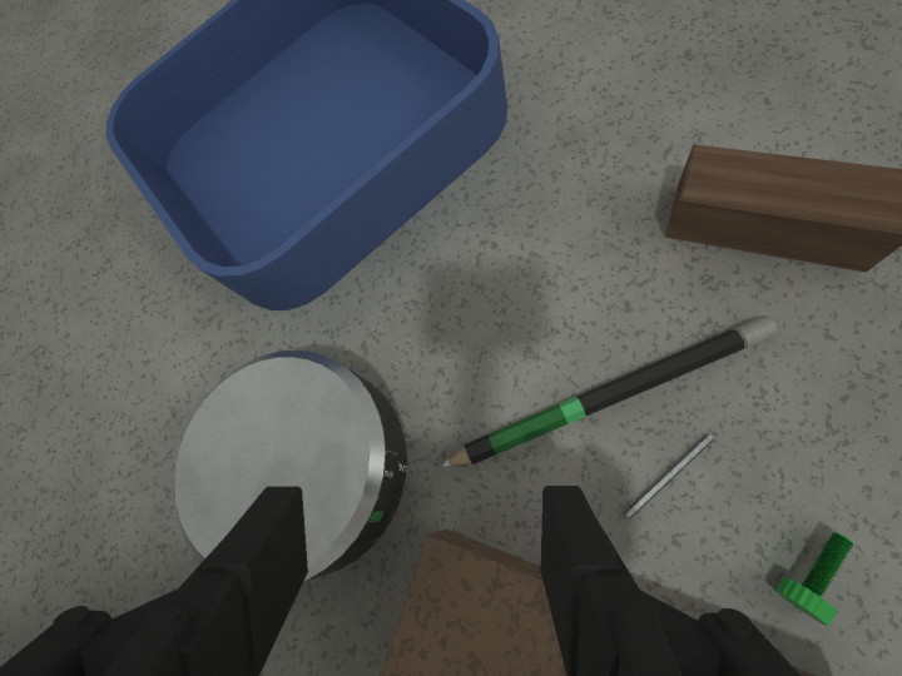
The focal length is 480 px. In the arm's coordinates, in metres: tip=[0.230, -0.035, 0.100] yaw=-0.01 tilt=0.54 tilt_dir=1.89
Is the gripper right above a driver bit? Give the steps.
Driver bit: pixel (668, 476)
Where the gripper would land: (467, 521)
Gap right in the image ~ 0.075 m
Gap up in the image ~ 0.016 m
Image right, in the arm's axes = (cos(yaw), sin(yaw)) = (cos(-0.01), sin(-0.01)) = (1.000, -0.010)
Image up, in the arm's axes = (-sin(yaw), cos(yaw)) = (0.010, 1.000)
Move = gap right * image right + gap up * image up = 0.075 * (1.000, -0.010) + 0.016 * (0.010, 1.000) = (0.075, 0.015) m
New position = tip + move = (0.230, -0.035) + (0.075, 0.015) = (0.305, -0.020) m
Length of the move = sqrt(0.075**2 + 0.015**2) = 0.076 m
Lined up (within 0.02 m)? 0.076 >= 0.02, so no
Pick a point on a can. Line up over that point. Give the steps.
Can: pixel (293, 443)
Where the gripper would land: (467, 521)
Gap right in the image ~ -0.056 m
Gap up in the image ~ 0.026 m
Image right, in the arm's axes = (cos(yaw), sin(yaw)) = (cos(-0.01), sin(-0.01)) = (1.000, -0.010)
Image up, in the arm's axes = (-sin(yaw), cos(yaw)) = (0.010, 1.000)
Move = gap right * image right + gap up * image up = -0.056 * (1.000, -0.010) + 0.026 * (0.010, 1.000) = (-0.056, 0.027) m
New position = tip + move = (0.230, -0.035) + (-0.056, 0.027) = (0.174, -0.008) m
Length of the move = sqrt((-0.056)**2 + 0.027**2) = 0.062 m
Lined up before the move (within 0.02 m)? 0.062 >= 0.02, so no
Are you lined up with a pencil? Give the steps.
Pencil: pixel (616, 391)
Where the gripper would land: (467, 521)
Gap right in the image ~ 0.060 m
Gap up in the image ~ 0.047 m
Image right, in the arm's axes = (cos(yaw), sin(yaw)) = (cos(-0.01), sin(-0.01)) = (1.000, -0.010)
Image up, in the arm's axes = (-sin(yaw), cos(yaw)) = (0.010, 1.000)
Move = gap right * image right + gap up * image up = 0.060 * (1.000, -0.010) + 0.047 * (0.010, 1.000) = (0.060, 0.046) m
New position = tip + move = (0.230, -0.035) + (0.060, 0.046) = (0.290, 0.011) m
Length of the move = sqrt(0.060**2 + 0.046**2) = 0.076 m
Lined up (within 0.02 m)? 0.076 >= 0.02, so no
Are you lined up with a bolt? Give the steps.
Bolt: pixel (817, 581)
Where the gripper would land: (467, 521)
Gap right in the image ~ 0.112 m
Gap up in the image ~ -0.016 m
Image right, in the arm's axes = (cos(yaw), sin(yaw)) = (cos(-0.01), sin(-0.01)) = (1.000, -0.010)
Image up, in the arm's axes = (-sin(yaw), cos(yaw)) = (0.010, 1.000)
Move = gap right * image right + gap up * image up = 0.112 * (1.000, -0.010) + (-0.016) * (0.010, 1.000) = (0.112, -0.017) m
New position = tip + move = (0.230, -0.035) + (0.112, -0.017) = (0.342, -0.052) m
Length of the move = sqrt(0.112**2 + (-0.017)**2) = 0.113 m
Lined up (within 0.02 m)? 0.113 >= 0.02, so no
